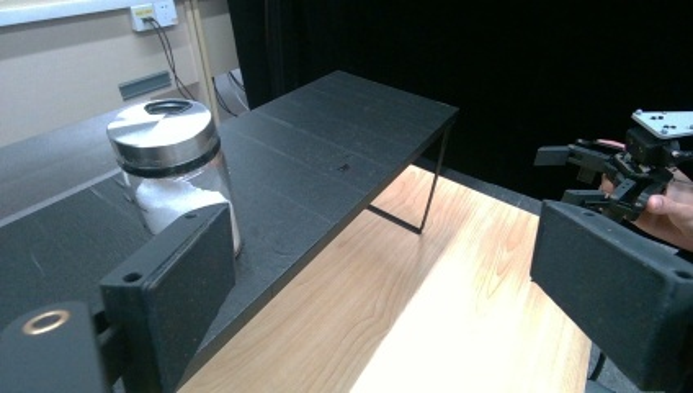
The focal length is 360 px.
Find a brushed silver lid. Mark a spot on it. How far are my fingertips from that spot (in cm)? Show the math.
Where the fingertips would meet: pixel (376, 220), depth ≈ 11.4 cm
Brushed silver lid: pixel (162, 133), depth ≈ 20.8 cm
Ahead = object depth - fingertip depth = 20.8 - 11.4 = 9.4 cm
Right of the fingertips ≈ -11.8 cm
Down from the fingertips ≈ -4.5 cm
Straight-line distance = √(ahead² + right² + down²) = √(9.4² + (-11.8)² + (-4.5)²) = 15.7 cm
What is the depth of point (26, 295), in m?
0.248
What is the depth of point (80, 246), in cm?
28.4
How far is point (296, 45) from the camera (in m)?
1.767
